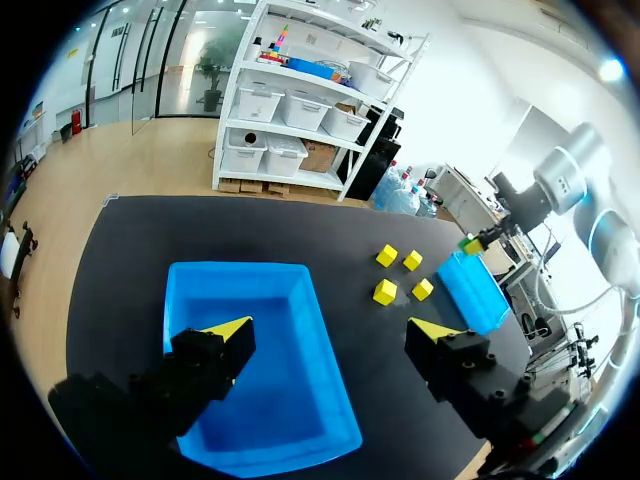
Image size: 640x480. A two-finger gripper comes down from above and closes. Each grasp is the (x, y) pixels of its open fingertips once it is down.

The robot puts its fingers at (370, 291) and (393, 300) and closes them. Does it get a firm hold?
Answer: Yes

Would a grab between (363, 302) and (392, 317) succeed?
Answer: No

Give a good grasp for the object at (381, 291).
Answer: [[370, 288], [393, 301]]

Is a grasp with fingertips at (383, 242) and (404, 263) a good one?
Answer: No

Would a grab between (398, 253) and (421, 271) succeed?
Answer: Yes

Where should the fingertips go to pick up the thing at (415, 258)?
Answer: [[402, 255], [418, 269]]

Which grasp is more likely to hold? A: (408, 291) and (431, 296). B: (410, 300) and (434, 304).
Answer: A

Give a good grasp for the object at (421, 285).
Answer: [[411, 283], [427, 299]]

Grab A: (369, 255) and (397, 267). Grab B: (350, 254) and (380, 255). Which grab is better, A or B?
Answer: A

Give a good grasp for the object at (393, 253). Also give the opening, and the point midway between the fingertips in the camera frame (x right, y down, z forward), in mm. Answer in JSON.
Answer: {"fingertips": [[374, 251], [394, 264]], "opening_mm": 53, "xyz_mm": [117, 29, 440]}

